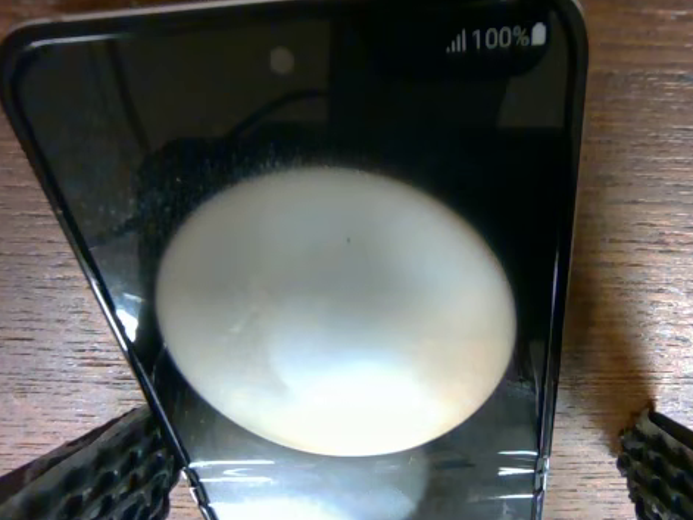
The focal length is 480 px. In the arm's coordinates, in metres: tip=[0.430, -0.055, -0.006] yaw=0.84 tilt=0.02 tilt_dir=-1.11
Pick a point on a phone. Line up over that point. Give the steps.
Phone: at (171, 102)
Where the gripper would land: (408, 434)
Offset right in the image ≈ -0.030 m
Offset up in the image ≈ 0.065 m
Image right, in the arm's axes = (cos(yaw), sin(yaw)) = (cos(0.84), sin(0.84)) = (0.667, 0.745)
Image up, in the arm's axes = (-sin(yaw), cos(yaw)) = (-0.745, 0.667)
Move = offset right × image right + offset up × image up = -0.030 × (0.667, 0.745) + 0.065 × (-0.745, 0.667) = (-0.068, 0.021) m
New position = tip + move = (0.430, -0.055) + (-0.068, 0.021) = (0.362, -0.034) m
Distance to move = √((-0.068)² + 0.021²) = 0.071 m
Lined up before moving (within 0.02 m)? 0.071 ≥ 0.02, so no
